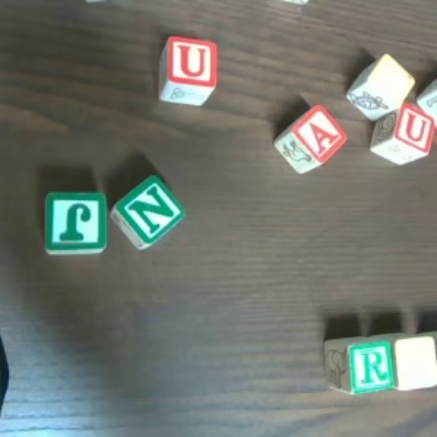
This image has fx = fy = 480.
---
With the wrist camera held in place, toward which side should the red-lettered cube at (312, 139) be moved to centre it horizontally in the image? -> Left
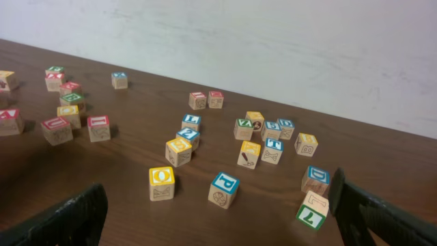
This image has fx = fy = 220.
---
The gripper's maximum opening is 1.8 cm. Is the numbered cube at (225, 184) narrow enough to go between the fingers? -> No
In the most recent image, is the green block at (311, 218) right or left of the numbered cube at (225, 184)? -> Right
